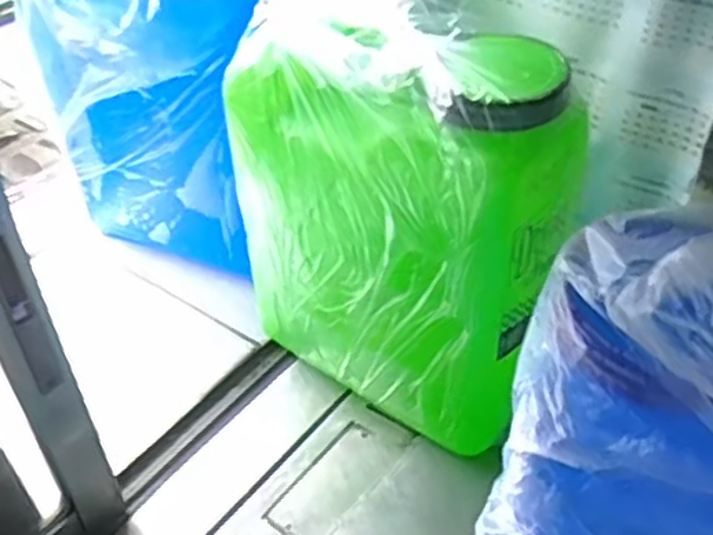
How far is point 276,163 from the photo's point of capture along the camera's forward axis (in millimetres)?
767

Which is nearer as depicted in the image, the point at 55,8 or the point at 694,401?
the point at 694,401

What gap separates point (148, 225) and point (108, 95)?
18.5cm

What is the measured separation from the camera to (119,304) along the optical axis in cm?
107.5

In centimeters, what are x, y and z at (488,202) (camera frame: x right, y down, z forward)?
(10.3, -5.1, 64.6)

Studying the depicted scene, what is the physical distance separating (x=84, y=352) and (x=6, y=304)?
0.42m

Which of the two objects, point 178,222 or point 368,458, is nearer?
point 368,458

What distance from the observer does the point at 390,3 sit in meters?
0.72

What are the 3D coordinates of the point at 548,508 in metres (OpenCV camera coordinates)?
(0.111, 0.140, 0.479)

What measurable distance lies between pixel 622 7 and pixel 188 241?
56.2cm

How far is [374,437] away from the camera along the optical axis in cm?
88.7

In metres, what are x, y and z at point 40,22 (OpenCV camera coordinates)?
(-0.327, -0.254, 0.888)

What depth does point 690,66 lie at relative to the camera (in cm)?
77.7

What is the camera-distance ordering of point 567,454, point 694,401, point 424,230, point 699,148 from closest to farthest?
point 694,401, point 567,454, point 424,230, point 699,148

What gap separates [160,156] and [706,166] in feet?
1.90

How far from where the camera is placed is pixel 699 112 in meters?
0.79

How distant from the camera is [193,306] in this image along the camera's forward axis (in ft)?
3.40

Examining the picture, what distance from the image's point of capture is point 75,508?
78.2 cm

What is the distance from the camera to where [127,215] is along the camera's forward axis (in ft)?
3.44

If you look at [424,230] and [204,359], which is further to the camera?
[204,359]

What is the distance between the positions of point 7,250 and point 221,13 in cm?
33.0

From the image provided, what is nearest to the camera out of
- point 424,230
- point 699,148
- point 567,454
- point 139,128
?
point 567,454

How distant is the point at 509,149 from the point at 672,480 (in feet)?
1.02
